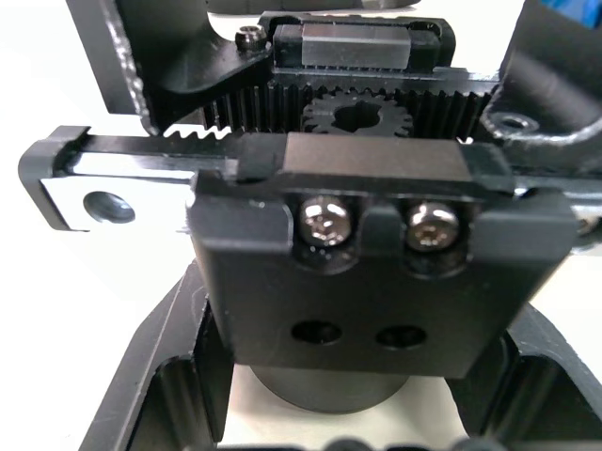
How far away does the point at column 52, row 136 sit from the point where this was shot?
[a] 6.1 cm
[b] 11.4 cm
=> a
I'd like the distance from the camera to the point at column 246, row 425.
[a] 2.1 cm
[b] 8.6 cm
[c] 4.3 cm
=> b
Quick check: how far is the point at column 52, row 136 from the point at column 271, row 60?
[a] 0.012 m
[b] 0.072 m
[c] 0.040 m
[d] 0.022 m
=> c
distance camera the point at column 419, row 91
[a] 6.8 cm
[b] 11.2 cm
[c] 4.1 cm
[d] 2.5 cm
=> a
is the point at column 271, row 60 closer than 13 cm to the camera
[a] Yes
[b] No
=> a
